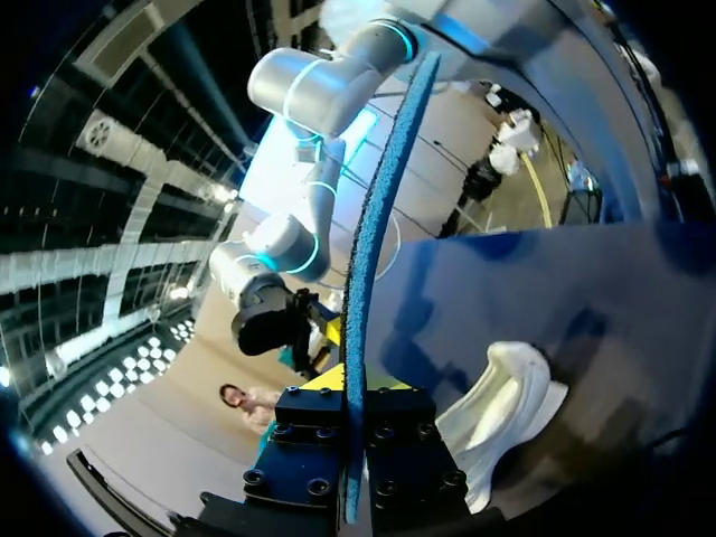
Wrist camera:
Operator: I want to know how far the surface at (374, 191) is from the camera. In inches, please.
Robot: ~2.7 inches
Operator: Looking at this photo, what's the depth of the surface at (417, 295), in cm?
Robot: ~65.1 centimetres
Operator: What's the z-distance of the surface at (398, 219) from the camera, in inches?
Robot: ~87.5 inches
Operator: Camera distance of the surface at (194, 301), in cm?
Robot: ~575.8 centimetres
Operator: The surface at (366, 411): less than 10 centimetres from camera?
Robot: yes
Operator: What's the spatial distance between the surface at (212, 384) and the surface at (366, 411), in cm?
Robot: ~273.9 centimetres
